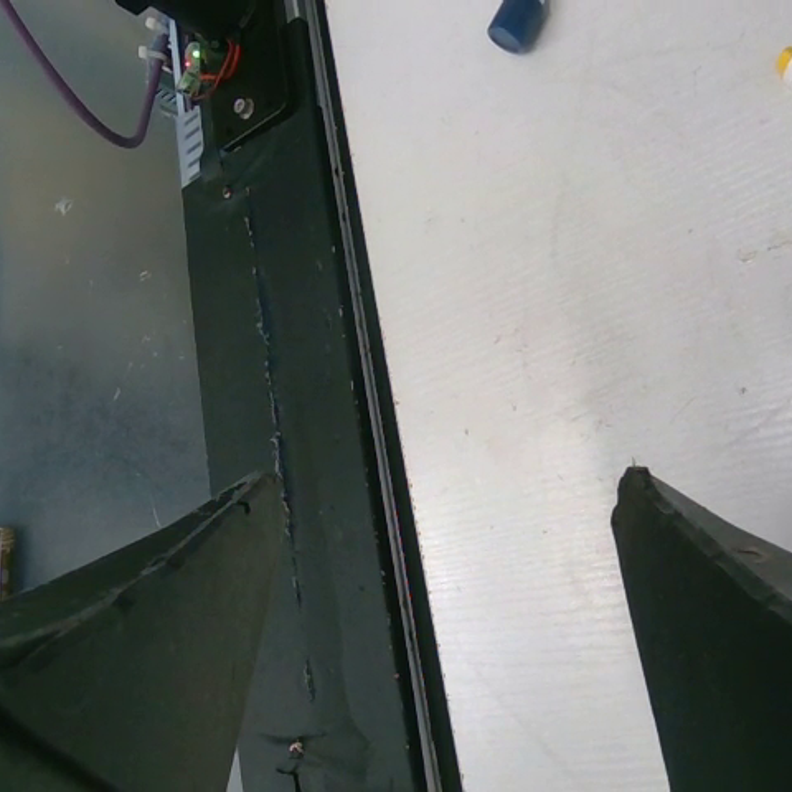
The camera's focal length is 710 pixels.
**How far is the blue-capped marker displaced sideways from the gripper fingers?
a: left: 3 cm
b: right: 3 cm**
b

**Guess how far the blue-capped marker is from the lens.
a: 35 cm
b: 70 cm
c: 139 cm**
a

